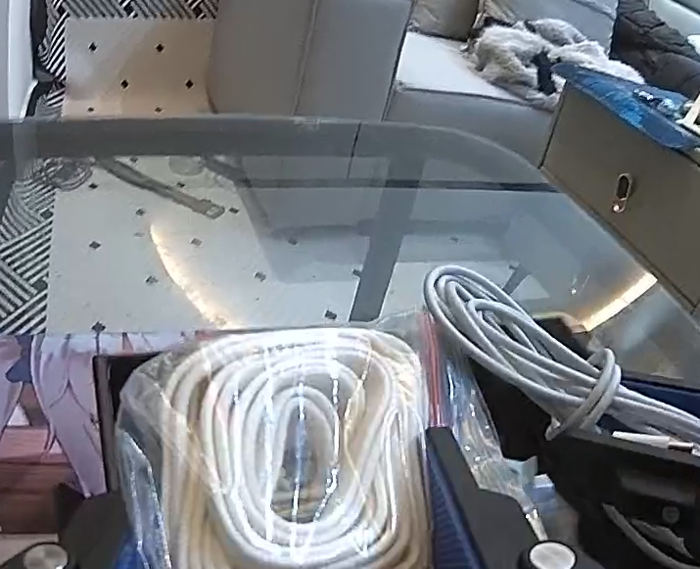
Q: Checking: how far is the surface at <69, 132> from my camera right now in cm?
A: 43.6
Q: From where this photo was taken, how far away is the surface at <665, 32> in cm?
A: 155.4
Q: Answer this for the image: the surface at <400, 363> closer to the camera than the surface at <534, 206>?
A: yes
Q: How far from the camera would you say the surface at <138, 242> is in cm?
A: 35.3
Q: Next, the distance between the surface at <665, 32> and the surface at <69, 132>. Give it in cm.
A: 176.8
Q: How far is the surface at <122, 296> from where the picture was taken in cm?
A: 30.7
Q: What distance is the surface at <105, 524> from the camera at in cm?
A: 8.4
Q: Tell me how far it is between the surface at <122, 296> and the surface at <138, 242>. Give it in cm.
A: 5.7
